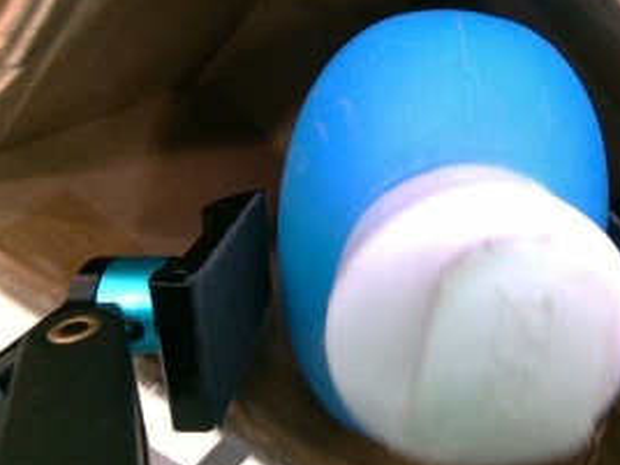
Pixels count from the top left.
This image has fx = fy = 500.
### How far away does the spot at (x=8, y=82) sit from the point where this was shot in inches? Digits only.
3.1

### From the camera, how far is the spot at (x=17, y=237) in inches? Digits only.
3.6

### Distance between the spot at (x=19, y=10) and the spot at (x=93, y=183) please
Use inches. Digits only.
2.0

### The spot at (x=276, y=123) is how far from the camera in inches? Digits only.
9.3

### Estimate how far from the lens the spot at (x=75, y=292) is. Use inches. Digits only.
3.0

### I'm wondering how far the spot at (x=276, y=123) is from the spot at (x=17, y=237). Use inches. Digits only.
6.2

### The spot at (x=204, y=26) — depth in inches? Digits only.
6.5

